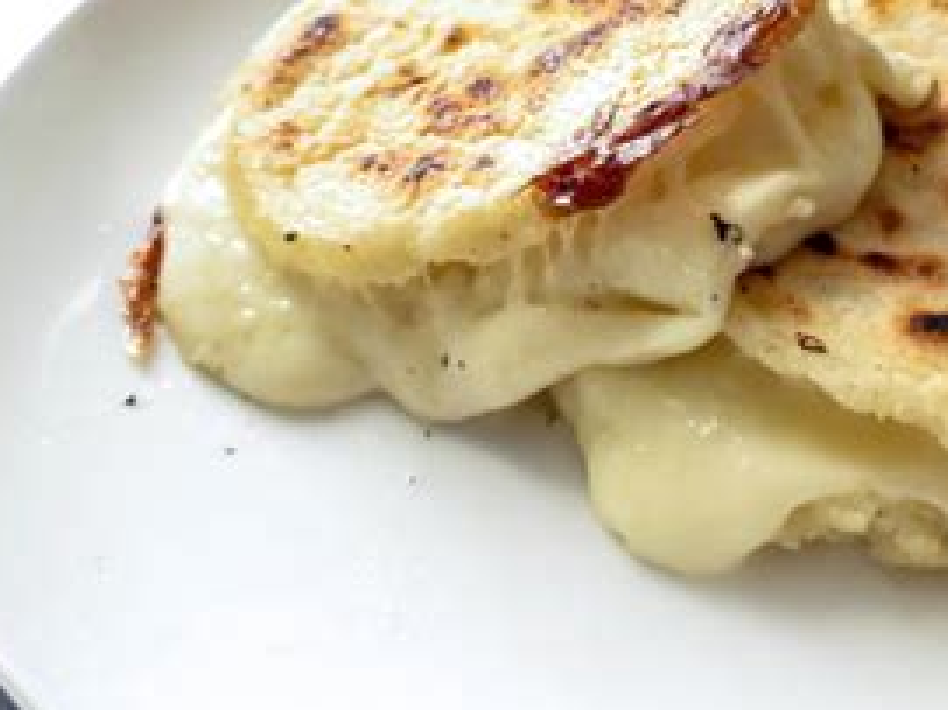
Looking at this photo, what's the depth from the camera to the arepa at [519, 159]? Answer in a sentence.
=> The arepa at [519, 159] has a depth from the camera of 384 millimeters.
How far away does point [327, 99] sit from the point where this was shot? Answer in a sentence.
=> Point [327, 99] appears at a camera distance of 412 millimeters.
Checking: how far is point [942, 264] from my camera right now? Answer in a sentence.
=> Measured from the camera, point [942, 264] is 388 millimeters away.
